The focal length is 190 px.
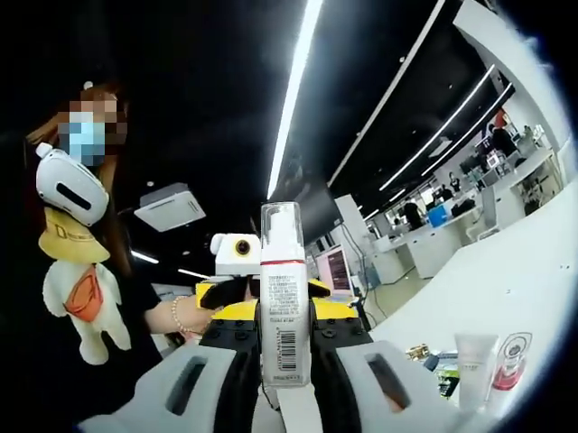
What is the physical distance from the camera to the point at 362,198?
5231 mm

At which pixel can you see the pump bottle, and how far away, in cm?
[284,306], 9.9 cm

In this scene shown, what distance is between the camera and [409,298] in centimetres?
211.5

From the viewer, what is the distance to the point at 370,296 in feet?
10.486

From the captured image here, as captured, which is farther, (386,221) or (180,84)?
(386,221)

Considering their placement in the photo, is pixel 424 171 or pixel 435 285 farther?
pixel 424 171

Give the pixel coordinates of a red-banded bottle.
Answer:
(511, 359)

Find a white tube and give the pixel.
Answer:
[472, 368]

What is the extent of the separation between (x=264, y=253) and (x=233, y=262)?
0.164 metres

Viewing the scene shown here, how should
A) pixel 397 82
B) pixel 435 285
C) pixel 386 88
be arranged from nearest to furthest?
pixel 435 285 → pixel 397 82 → pixel 386 88

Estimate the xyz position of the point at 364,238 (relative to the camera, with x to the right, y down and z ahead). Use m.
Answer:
(1.743, 0.482, 4.015)

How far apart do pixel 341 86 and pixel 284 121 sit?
95.1 centimetres

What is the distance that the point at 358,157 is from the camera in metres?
3.635

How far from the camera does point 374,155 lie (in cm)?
371.0

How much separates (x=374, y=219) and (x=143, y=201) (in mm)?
5772

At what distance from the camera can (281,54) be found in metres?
1.423

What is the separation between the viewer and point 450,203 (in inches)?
83.64

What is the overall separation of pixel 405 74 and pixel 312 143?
1.941m

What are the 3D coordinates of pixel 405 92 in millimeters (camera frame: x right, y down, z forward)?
(1939, -2028, 2147)

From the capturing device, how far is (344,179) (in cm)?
435.1
